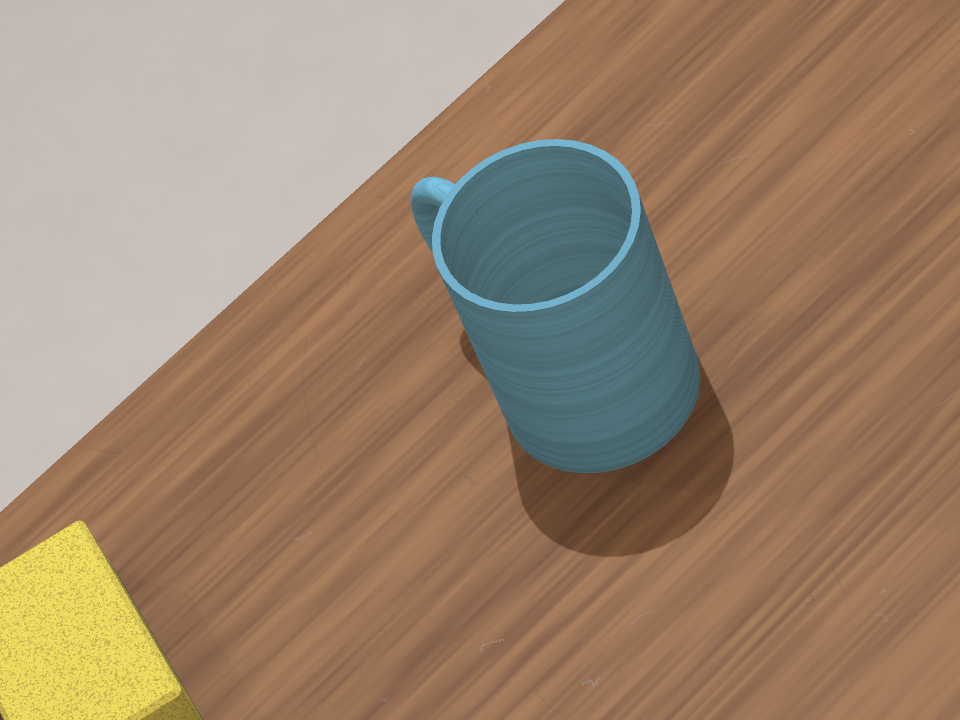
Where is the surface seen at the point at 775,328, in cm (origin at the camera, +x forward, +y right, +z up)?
(122.5, 10.7, 1.1)

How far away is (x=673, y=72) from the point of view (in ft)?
4.29

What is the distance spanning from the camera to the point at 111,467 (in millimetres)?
1267

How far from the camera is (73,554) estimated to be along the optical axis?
120.3 centimetres

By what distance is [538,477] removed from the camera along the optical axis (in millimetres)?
1214

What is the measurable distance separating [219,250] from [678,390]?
1227 millimetres

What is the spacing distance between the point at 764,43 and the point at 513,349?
216mm

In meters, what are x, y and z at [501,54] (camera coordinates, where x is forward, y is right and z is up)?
(2.434, 0.015, 0.220)

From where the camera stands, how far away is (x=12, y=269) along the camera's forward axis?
7.992 feet

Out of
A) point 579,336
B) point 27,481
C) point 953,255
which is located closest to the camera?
point 579,336

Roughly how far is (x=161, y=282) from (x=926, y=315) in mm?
1243

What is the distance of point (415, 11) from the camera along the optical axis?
2480 millimetres

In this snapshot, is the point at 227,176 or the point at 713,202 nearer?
the point at 713,202

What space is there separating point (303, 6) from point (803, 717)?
1454 mm

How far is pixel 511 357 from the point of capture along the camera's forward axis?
1158mm

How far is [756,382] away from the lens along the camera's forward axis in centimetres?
121.4

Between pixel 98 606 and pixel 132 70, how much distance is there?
4.501 feet

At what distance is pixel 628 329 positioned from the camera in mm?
1155

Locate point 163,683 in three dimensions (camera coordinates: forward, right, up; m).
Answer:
(1.161, -0.109, -0.111)

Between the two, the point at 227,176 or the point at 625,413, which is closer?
the point at 625,413

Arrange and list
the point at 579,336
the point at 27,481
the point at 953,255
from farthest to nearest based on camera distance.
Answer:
the point at 27,481, the point at 953,255, the point at 579,336

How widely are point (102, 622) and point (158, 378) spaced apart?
134mm
